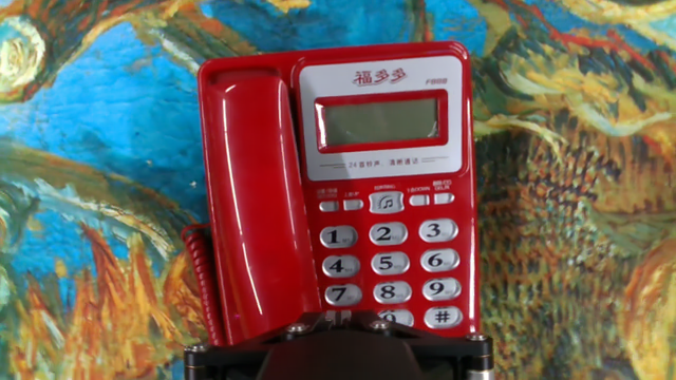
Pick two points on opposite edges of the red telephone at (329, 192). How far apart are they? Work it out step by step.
Real size ≈ 15.8 cm
Endpoints: (208, 197), (474, 188)
Size in pixels = sqrt((474 - 208)^2 + (197 - 188)^2) = 266 px
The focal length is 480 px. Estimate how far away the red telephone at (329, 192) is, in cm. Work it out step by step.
Distance = focal length * real size / size in pixels = 480 * 15.8 / 266 = 28.5 cm
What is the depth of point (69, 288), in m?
0.339
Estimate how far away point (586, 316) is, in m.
0.322
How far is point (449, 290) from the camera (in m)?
0.293
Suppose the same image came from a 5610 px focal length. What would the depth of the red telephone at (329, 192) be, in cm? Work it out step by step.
Distance = focal length * real size / size in pixels = 5610 * 15.8 / 266 = 333.2 cm
